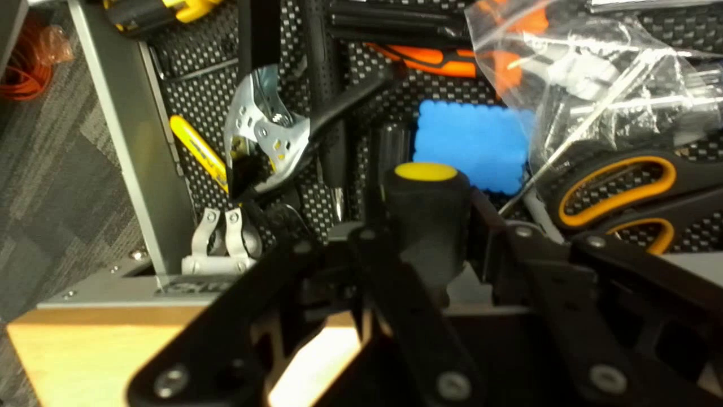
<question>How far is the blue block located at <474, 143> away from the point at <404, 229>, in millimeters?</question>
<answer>114 millimeters</answer>
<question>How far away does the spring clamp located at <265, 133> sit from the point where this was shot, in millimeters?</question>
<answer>255 millimeters</answer>
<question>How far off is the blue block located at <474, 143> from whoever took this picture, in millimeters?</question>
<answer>237 millimeters</answer>
